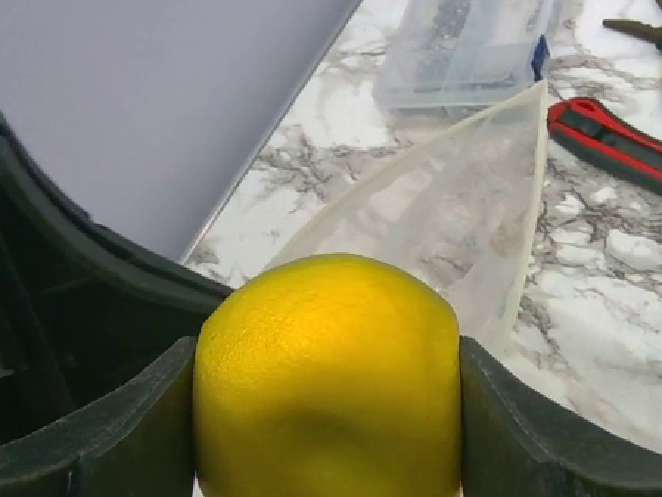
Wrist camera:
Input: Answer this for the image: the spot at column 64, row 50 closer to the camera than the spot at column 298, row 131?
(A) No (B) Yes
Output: (B)
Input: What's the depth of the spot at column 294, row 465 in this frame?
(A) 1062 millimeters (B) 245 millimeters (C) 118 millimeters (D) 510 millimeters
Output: (C)
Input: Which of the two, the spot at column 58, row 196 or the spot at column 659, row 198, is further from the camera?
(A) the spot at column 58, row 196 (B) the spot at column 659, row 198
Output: (B)
